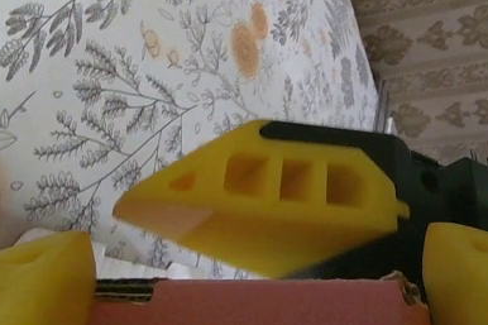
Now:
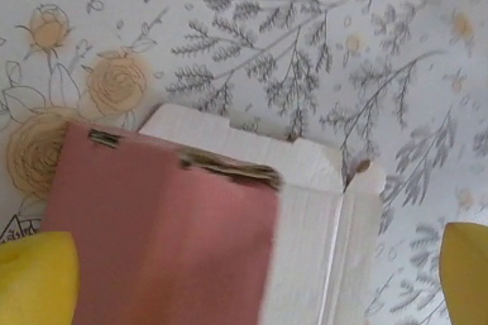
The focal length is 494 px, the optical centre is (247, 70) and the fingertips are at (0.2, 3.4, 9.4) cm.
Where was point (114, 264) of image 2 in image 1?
out of view
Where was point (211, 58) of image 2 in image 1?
[79, 164]
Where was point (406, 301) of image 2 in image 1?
out of view
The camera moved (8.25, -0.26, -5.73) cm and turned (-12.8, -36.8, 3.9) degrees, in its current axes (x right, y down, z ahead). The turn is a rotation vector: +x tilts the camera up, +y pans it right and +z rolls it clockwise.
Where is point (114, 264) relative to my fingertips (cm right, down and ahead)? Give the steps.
Match in image 1: out of view, so can't triangulate
Depth by eye ≈ 11.3 cm
Right of the camera = (x - centre x) * depth / focal length = (114 - 247) * 11.3 / 494 = -3.0 cm
Down from the camera = (y - centre y) * depth / focal length = (264 - 70) * 11.3 / 494 = 4.4 cm
Offset = (right, down, depth) - fingertips = (-3.0, 4.4, 11.3) - (0.2, 3.4, 9.4) = (-3.2, 1.0, 1.9) cm
Would the fingertips close on that exact spot? maybe
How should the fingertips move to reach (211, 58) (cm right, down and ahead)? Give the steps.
Match in image 1: (79, 164)
Lens distortion: small
Without the rotation = (79, 164) rotated by (12.8, 36.8, -3.9) degrees = (412, 49)
Parallax in x = 412 - 211 = 201 px
Pixels from centre = 412 - 247 = 165 px
Depth = (focal length * move right - pixels from centre * move ahead) / parallax = (494 * 8.25 - 165 * (-5.73)) / 201 = (4075.5 - (-945.45)) / 201 = 5020.95 / 201 = 25.0 cm
Right of the camera = (x - centre x) * depth / focal length = (211 - 247) * 25.0 / 494 = -1.8 cm
Down from the camera = (y - centre y) * depth / focal length = (58 - 70) * 25.0 / 494 = -0.6 cm
Offset = (right, down, depth) - fingertips = (-1.8, -0.6, 25.0) - (0.2, 3.4, 9.4) = (-2.0, -4.0, 15.6) cm
Would the fingertips close on that exact spot? no
